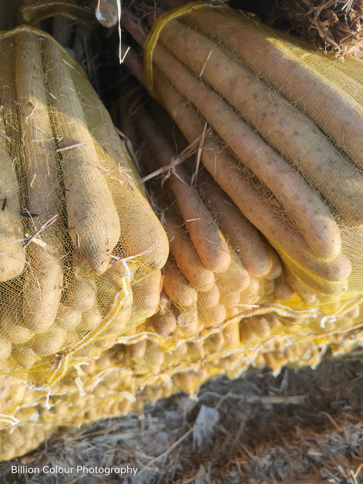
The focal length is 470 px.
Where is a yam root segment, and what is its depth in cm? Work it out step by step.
Pixel: (81, 168)
Edge pixels: (50, 40), (104, 270)
Apparent span = √((104 - 50)² + (270 - 40)²) = 236 px
True span ≈ 44.6 cm
Depth = focal length × true span / apparent span = 470 × 44.6 / 236 = 88.8 cm
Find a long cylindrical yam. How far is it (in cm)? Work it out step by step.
Pixel: (39, 184)
Edge pixels: (30, 34), (47, 326)
Apparent span = √((47 - 30)² + (326 - 34)²) = 292 px
True span ≈ 55.5 cm
Depth = focal length × true span / apparent span = 470 × 55.5 / 292 = 89.3 cm
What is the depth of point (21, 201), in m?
0.87
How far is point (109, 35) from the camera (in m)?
1.29
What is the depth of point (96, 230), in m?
0.82
